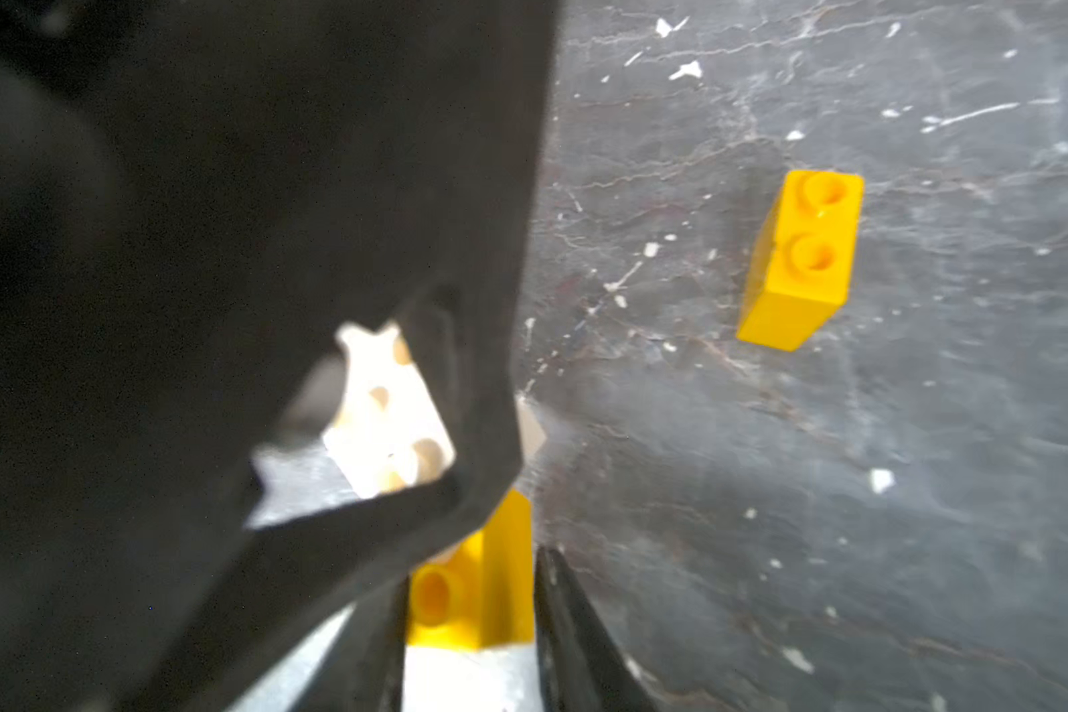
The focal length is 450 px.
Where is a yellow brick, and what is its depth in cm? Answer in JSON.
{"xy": [803, 258], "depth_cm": 10.4}
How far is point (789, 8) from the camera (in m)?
0.170
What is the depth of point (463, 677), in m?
0.135
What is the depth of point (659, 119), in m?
0.173
